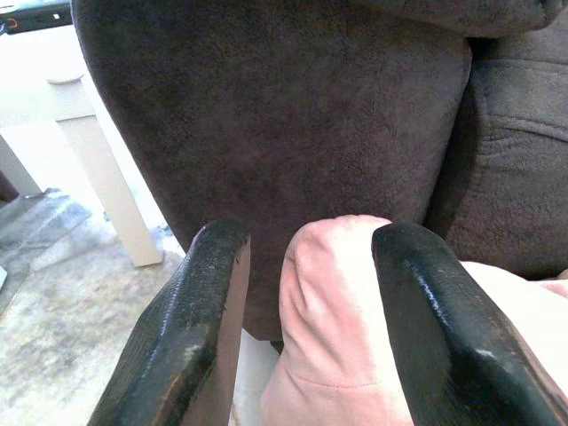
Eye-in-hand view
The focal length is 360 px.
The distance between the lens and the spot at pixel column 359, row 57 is 20cm.
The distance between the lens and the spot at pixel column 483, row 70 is 22cm.
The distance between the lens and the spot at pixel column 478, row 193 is 24cm.
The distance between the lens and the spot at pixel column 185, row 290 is 6cm.
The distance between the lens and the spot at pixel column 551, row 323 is 22cm.
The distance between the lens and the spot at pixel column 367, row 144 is 23cm.
